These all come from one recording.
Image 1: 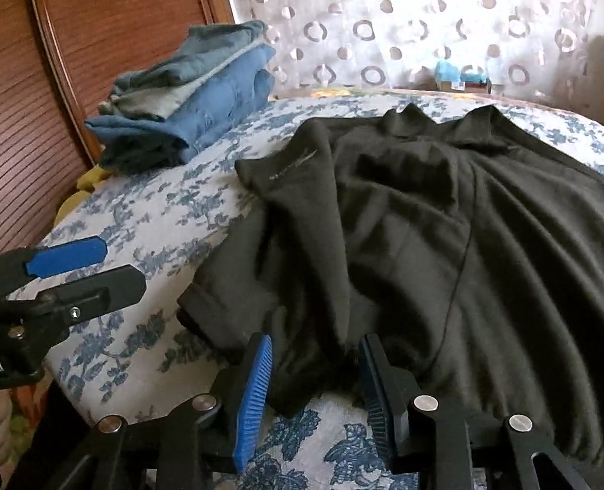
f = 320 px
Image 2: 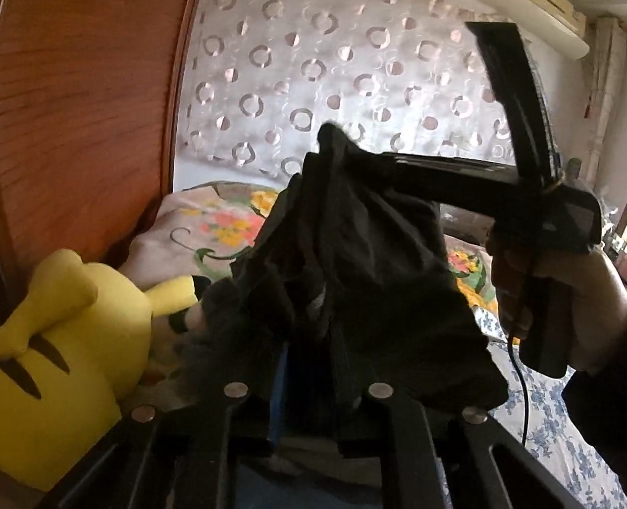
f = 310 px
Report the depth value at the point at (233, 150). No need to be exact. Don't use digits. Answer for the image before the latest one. thirty-six centimetres
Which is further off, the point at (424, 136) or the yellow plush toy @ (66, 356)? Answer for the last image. the point at (424, 136)
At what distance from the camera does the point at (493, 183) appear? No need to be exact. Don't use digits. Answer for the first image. eighteen centimetres
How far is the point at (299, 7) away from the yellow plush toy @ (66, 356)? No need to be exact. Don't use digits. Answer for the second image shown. one hundred eighty-five centimetres
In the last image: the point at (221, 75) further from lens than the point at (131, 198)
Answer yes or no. yes
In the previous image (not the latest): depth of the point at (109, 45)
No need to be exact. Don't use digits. sixty-nine centimetres
